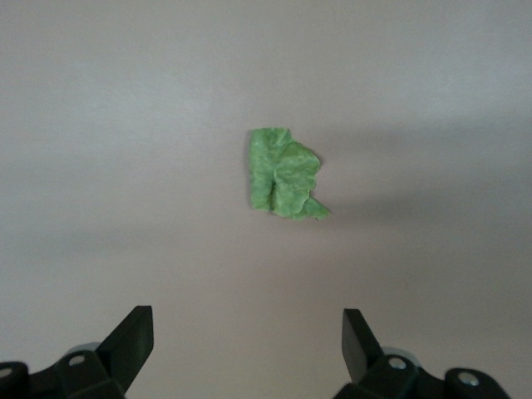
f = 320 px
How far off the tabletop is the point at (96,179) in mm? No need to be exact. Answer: 0 millimetres
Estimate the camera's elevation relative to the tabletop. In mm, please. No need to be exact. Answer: 407 millimetres
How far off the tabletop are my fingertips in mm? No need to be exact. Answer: 263 millimetres
